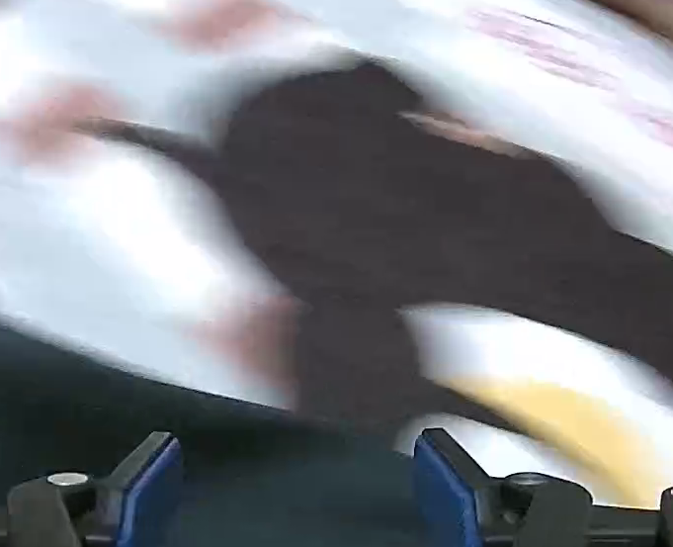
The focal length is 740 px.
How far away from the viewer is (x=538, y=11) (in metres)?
0.443

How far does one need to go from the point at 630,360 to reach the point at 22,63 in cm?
39.1

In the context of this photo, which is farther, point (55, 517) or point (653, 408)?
point (653, 408)

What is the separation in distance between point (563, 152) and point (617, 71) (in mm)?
85

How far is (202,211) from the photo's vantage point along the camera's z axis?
0.351 m

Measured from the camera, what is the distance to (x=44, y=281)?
0.326m

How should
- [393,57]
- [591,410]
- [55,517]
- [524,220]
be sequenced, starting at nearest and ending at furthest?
1. [55,517]
2. [591,410]
3. [524,220]
4. [393,57]

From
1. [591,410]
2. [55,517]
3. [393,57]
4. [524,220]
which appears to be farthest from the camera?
[393,57]

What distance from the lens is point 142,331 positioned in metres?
0.310

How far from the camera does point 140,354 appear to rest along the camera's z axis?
304mm

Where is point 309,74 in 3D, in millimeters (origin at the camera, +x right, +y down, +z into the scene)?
(-15, -113, 408)

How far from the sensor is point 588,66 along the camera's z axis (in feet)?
1.354

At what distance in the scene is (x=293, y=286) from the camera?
1.063 ft

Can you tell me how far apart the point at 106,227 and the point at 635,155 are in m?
0.278

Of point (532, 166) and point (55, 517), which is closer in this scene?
point (55, 517)

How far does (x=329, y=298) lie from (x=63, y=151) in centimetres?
17.4

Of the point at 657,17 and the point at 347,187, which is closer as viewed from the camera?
the point at 347,187

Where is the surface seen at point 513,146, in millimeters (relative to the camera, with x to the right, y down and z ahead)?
(93, -66, 375)

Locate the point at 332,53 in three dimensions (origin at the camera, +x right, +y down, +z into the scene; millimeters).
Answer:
(-2, -128, 418)

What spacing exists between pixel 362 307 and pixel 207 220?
0.290ft

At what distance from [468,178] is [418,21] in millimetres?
133

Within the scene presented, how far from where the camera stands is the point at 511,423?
28.5 cm

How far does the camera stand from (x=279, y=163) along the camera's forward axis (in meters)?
0.368
